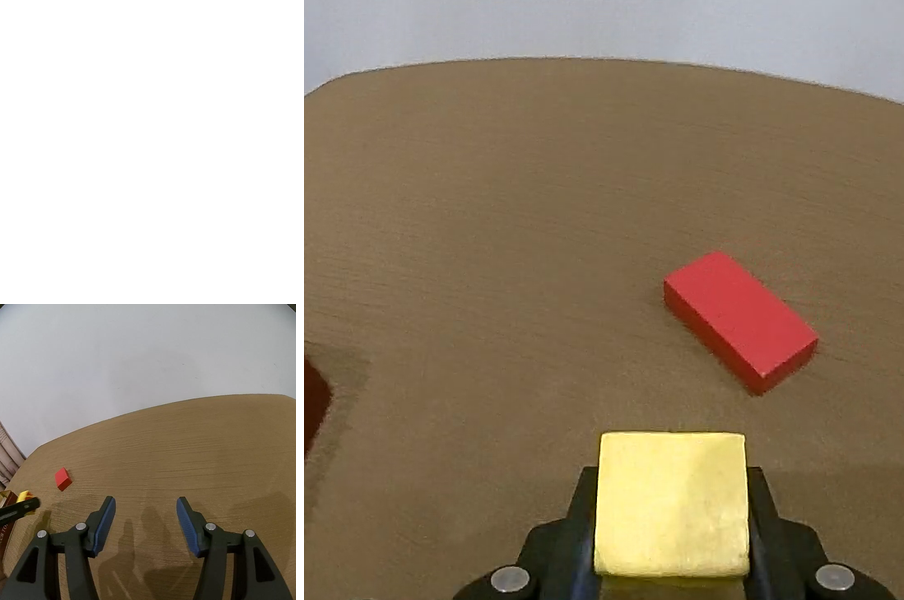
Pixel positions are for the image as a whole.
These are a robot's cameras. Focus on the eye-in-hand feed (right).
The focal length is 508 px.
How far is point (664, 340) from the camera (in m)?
0.21
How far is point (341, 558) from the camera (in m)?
0.15
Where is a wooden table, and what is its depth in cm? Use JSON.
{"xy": [513, 256], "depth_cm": 24.1}
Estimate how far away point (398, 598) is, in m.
0.14
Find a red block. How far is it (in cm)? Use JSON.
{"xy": [741, 332], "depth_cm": 19.2}
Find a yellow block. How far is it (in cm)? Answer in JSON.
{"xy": [671, 503], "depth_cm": 9.6}
